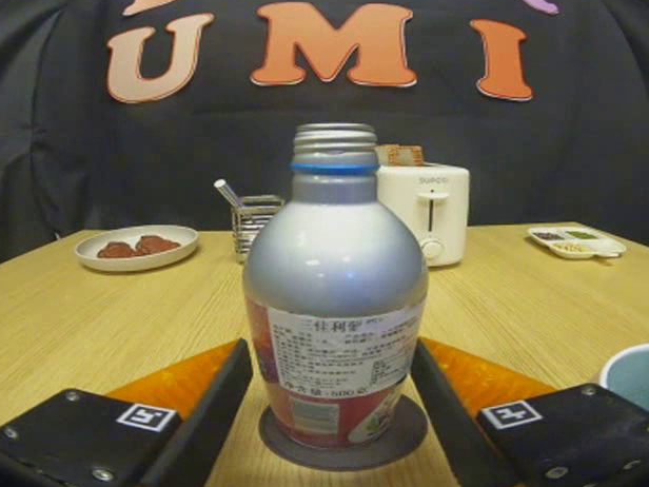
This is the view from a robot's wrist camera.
The silver metal bottle at pixel (335, 286): how wide?
A. 15.9 cm
B. 6.1 cm
C. 9.9 cm
B.
For this photo, is the pale wooden tabletop at pixel (39, 329) or the white toaster at pixel (427, 211) closer to the camera?
A. the pale wooden tabletop
B. the white toaster
A.
